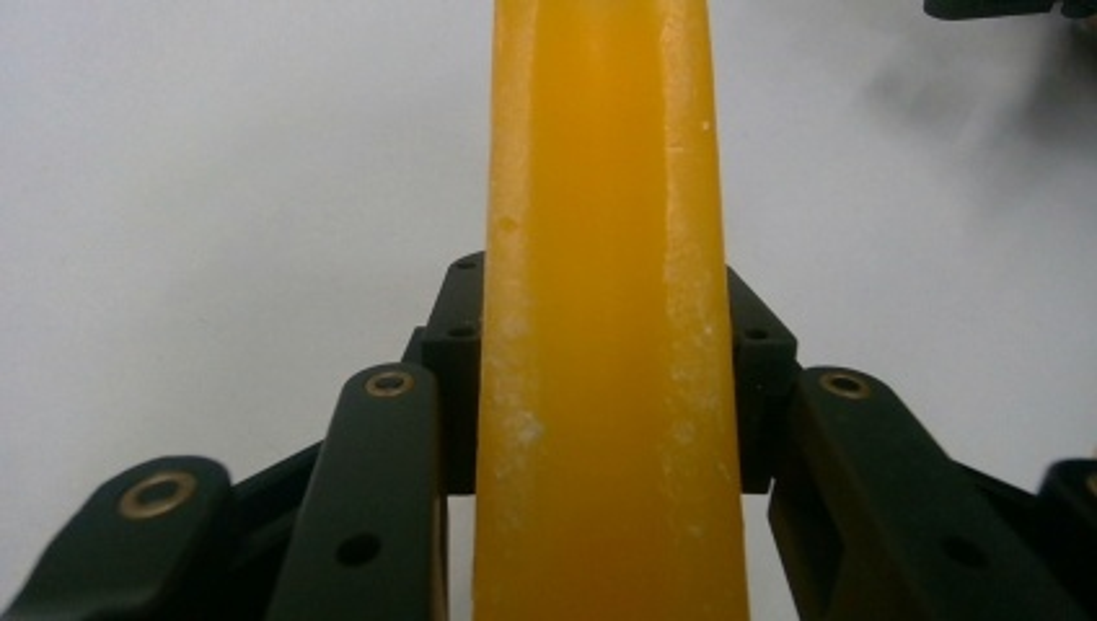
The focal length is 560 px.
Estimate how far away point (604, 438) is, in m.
0.070
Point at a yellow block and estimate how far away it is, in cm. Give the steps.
Position in the image: (606, 469)
Edges: (487, 310), (725, 310)
Apparent span = 725 - 487 = 238 px
Actual span: about 3.2 cm
Depth = focal length * actual span / apparent span = 560 * 3.2 / 238 = 7.5 cm
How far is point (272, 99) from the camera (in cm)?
20.7
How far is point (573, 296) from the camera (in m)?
0.075
